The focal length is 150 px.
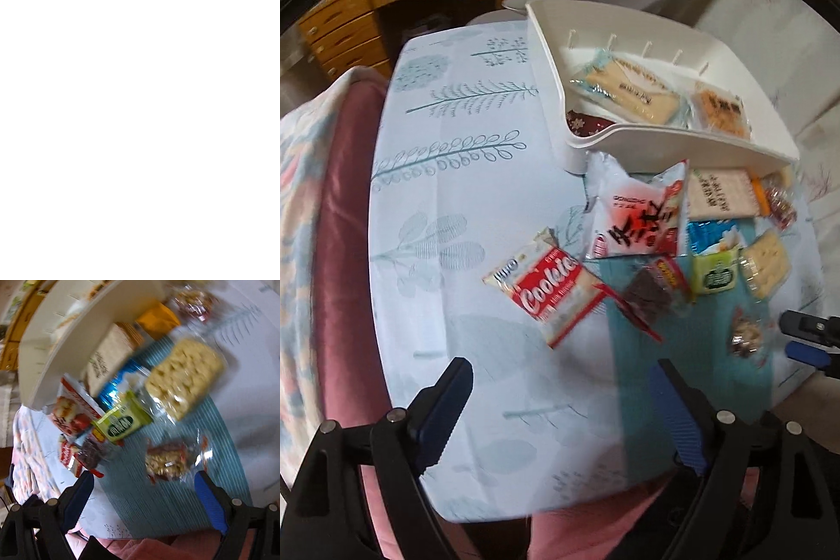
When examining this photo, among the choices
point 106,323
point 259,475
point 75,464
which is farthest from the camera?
point 75,464

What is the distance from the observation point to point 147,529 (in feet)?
0.667

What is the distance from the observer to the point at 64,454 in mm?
270

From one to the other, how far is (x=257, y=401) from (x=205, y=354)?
0.079 m

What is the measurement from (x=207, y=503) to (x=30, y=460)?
1026 mm

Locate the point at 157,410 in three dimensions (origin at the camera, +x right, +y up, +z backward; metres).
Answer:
(0.021, 0.012, -0.181)

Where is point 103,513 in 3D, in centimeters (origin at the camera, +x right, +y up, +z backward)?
(-7.8, -19.4, -25.1)

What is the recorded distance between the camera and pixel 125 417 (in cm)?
17.7

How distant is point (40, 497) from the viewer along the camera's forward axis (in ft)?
2.475

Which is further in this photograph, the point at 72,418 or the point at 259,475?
the point at 72,418

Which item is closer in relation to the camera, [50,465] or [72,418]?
[72,418]

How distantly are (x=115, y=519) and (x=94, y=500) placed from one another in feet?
0.192

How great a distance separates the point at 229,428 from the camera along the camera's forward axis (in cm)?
14.0

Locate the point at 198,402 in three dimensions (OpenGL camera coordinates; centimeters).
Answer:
(6.7, 2.1, -15.6)

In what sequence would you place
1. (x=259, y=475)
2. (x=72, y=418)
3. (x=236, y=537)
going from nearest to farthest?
(x=236, y=537) → (x=259, y=475) → (x=72, y=418)

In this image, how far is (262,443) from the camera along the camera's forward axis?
0.394ft

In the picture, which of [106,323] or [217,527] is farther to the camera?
[106,323]

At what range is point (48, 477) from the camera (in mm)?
578

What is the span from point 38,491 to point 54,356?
1064 millimetres

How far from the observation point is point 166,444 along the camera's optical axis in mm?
178

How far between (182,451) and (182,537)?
0.512ft

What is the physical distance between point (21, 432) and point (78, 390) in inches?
38.07

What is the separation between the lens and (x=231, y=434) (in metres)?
0.140
